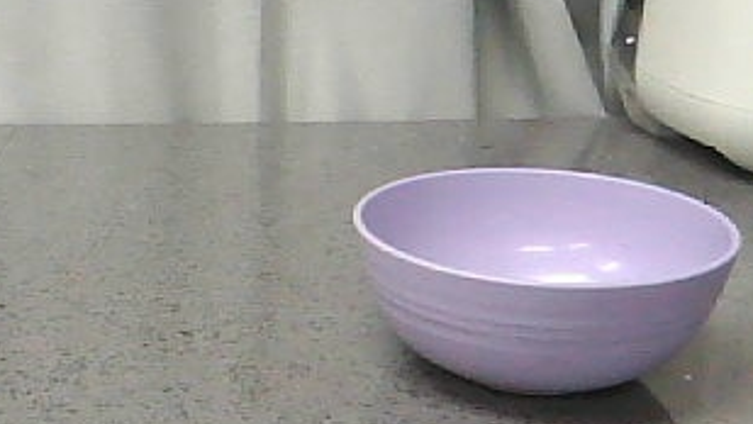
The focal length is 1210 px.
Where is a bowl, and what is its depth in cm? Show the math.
Location: (595, 286)
Edge pixels: (374, 281), (724, 281)
Apparent size = 724 - 374 = 350 px
Real size ≈ 11.4 cm
Depth = focal length · real size / apparent size = 1210 · 11.4 / 350 = 39.4 cm
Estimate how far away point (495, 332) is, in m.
0.397
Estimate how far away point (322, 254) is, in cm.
57.8
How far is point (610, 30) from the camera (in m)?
0.825
